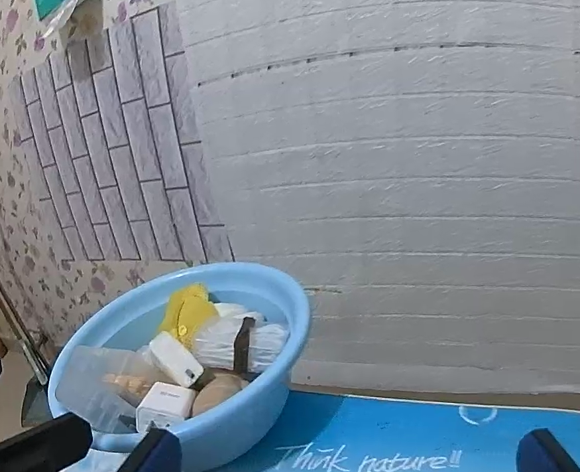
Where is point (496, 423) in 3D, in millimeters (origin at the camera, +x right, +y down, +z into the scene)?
(170, 151, 278)

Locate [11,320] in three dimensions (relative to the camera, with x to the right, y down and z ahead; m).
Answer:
(-0.990, 0.234, 1.163)

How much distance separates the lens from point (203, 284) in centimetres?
42.9

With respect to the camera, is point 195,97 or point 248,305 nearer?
point 248,305

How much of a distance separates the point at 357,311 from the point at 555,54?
0.638 m

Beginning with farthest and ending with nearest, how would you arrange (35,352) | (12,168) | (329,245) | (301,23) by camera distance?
(35,352) → (12,168) → (329,245) → (301,23)

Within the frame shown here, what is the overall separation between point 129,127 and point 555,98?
2.715 ft

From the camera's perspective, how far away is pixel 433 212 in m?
0.695

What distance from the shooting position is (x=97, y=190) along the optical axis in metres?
0.953

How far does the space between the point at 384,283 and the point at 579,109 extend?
0.500m

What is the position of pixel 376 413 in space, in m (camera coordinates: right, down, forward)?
(0.073, 0.152, 0.321)

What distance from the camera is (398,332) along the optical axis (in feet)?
2.743

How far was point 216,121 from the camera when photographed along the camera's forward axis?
0.763 metres

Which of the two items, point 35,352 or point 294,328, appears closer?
point 294,328

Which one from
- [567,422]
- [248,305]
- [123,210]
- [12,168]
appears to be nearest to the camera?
[567,422]

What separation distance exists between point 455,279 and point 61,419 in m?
0.740

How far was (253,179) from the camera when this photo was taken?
0.793m

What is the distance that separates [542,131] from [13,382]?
2.002 m

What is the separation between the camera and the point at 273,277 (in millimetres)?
387

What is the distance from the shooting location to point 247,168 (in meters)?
0.786

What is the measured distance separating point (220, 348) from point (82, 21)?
2.774 ft

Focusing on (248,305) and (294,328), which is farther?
(248,305)

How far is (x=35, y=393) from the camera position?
121.4 cm
